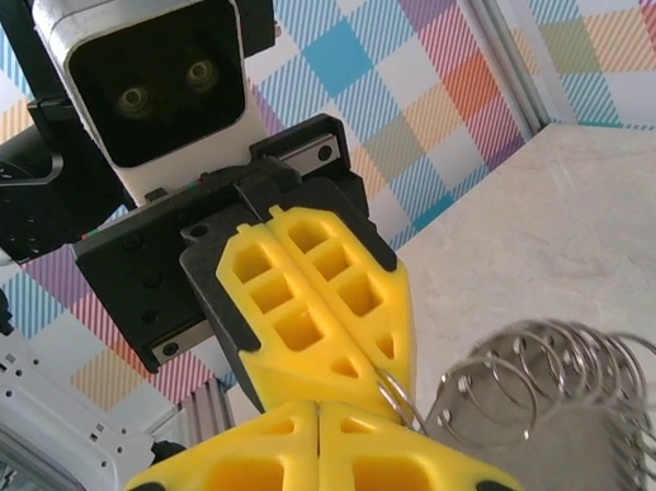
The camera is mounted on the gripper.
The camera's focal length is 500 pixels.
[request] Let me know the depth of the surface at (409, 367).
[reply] About 0.121 metres.
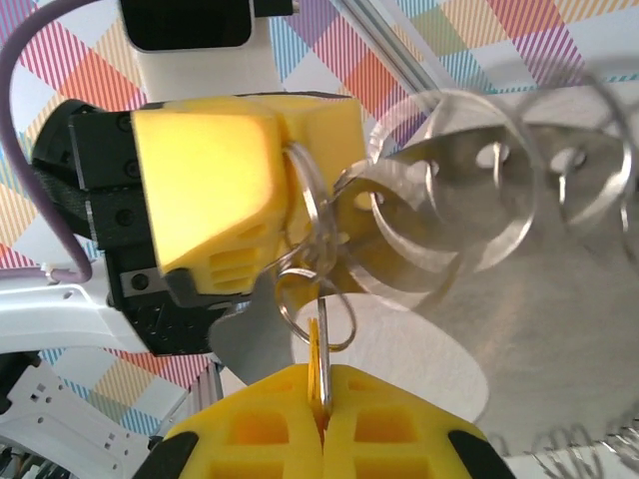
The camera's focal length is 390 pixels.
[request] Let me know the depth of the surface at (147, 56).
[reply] About 0.135 metres.
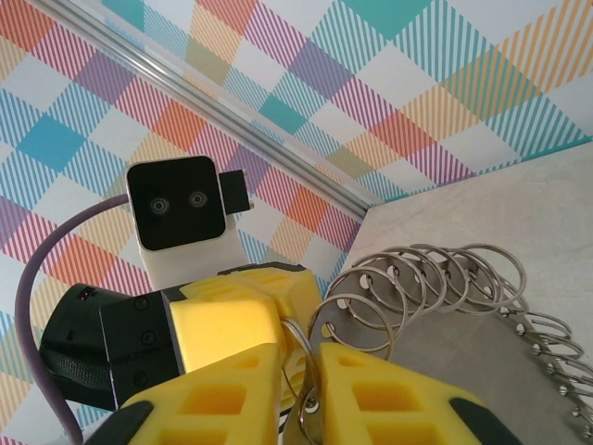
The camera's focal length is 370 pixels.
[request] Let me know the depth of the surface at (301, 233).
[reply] About 0.874 metres.
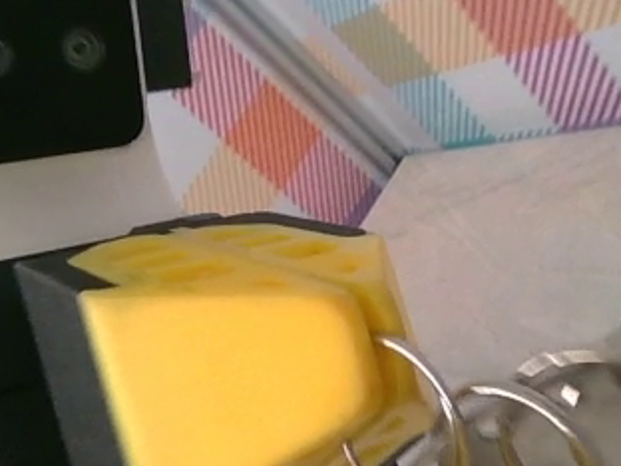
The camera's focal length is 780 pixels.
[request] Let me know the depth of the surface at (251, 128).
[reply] About 0.862 metres.
